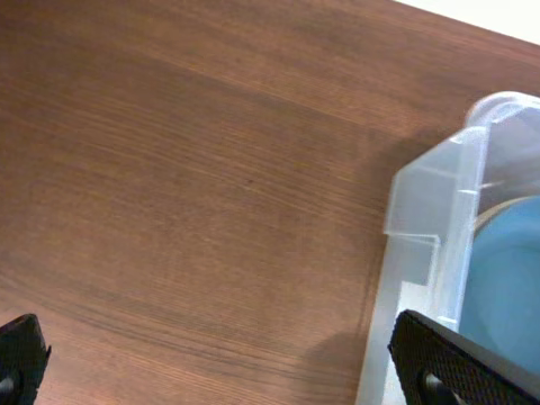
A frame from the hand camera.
### How far are you from the light blue dish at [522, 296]? Measure from the fingertips.
[1] 0.37 m
[2] 0.74 m
1

